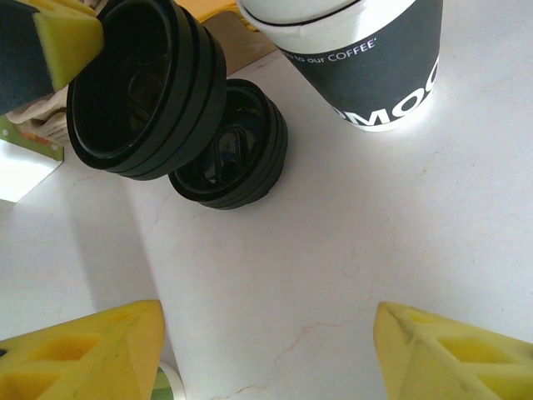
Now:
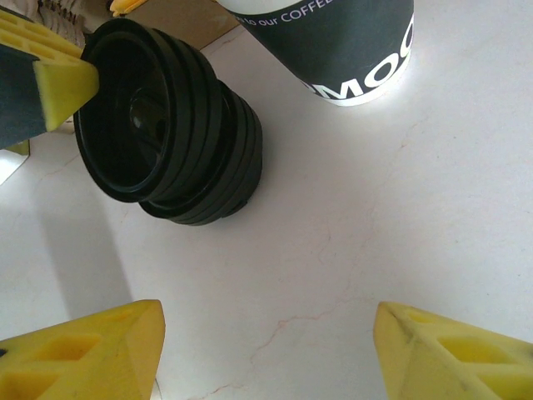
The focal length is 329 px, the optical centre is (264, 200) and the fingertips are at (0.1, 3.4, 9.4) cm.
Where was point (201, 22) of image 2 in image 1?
[238, 48]
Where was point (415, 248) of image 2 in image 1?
[435, 265]
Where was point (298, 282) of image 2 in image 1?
[323, 291]
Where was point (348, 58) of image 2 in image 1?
[380, 91]
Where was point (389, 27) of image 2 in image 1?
[418, 65]
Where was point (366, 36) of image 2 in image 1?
[398, 73]
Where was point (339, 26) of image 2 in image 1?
[376, 66]
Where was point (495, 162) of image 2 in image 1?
[510, 190]
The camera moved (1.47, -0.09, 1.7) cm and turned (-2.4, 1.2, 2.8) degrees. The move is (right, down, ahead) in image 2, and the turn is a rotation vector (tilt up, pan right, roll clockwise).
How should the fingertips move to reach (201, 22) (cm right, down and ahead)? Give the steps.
Match in image 1: (238, 48)
Lens distortion: small
With the camera's turn undone = (238, 48) rotated by (2.4, -1.2, -2.8) degrees = (223, 32)
Disparity in x = 223 - 201 = 22 px
Pixels from centre = 223 - 264 = -41 px
Depth = (focal length * move right - pixels from centre * move ahead) / disparity = (329 * 1.47 - (-41) * 1.7) / 22 = (483.63 - (-69.7)) / 22 = 553.33 / 22 = 25.2 cm
Right of the camera = (x - centre x) * depth / focal length = (201 - 264) * 25.2 / 329 = -4.8 cm
Down from the camera = (y - centre y) * depth / focal length = (22 - 200) * 25.2 / 329 = -13.6 cm
Offset = (right, down, depth) - fingertips = (-4.8, -13.6, 25.2) - (0.1, 3.4, 9.4) = (-4.9, -17.0, 15.8) cm
Between the fingers? no
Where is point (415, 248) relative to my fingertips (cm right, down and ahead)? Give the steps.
Match in image 1: (435, 265)
Lens distortion: small
With the camera's turn undone = (435, 265) rotated by (2.4, -1.2, -2.8) degrees = (428, 242)
Disparity in x = 428 - 415 = 13 px
Pixels from centre = 428 - 264 = 164 px
Depth = (focal length * move right - pixels from centre * move ahead) / disparity = (329 * 1.47 - 164 * 1.7) / 13 = (483.63 - 278.8) / 13 = 204.83 / 13 = 15.8 cm
Right of the camera = (x - centre x) * depth / focal length = (415 - 264) * 15.8 / 329 = 7.3 cm
Down from the camera = (y - centre y) * depth / focal length = (248 - 200) * 15.8 / 329 = 2.3 cm
Offset = (right, down, depth) - fingertips = (7.3, 2.3, 15.8) - (0.1, 3.4, 9.4) = (7.2, -1.1, 6.4) cm
Between the fingers? no
